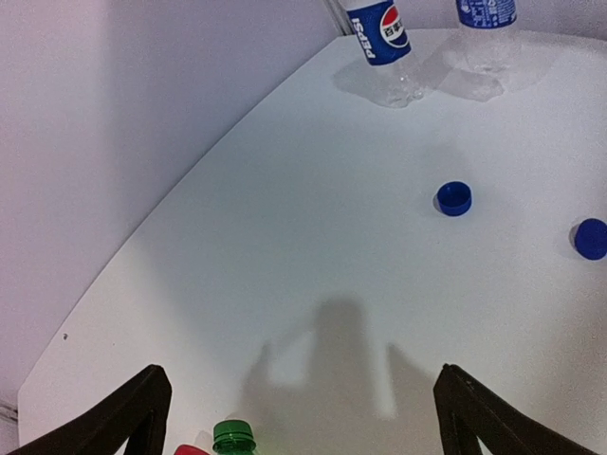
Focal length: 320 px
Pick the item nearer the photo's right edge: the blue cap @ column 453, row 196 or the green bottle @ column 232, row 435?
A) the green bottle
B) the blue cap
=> B
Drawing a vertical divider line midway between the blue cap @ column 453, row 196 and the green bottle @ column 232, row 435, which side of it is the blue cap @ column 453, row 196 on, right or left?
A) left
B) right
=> B
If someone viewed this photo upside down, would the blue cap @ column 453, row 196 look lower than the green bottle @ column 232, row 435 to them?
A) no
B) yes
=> B
